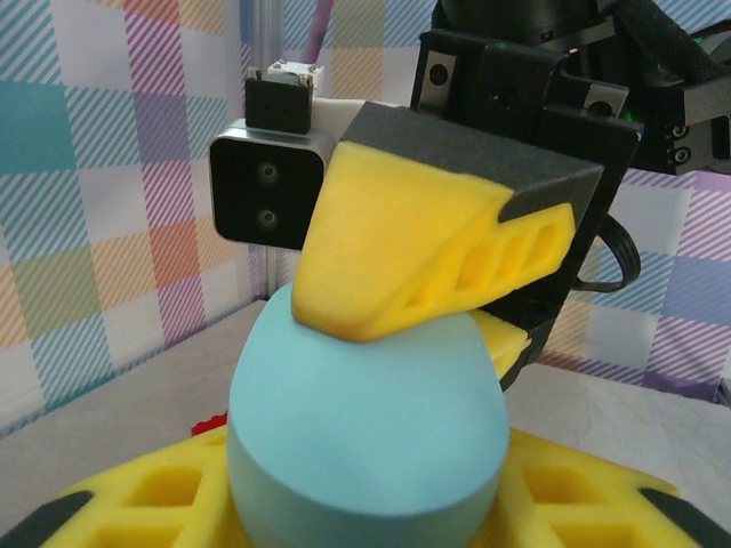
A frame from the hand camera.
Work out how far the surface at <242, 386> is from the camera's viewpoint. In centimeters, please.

About 6.8 centimeters.

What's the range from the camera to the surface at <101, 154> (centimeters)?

About 53.0 centimeters.

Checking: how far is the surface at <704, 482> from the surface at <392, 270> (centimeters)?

About 52.2 centimeters.

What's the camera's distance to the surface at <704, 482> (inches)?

About 16.9 inches.

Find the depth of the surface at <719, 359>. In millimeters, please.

About 610 millimeters.

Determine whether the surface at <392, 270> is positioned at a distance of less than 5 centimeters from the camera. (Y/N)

N.

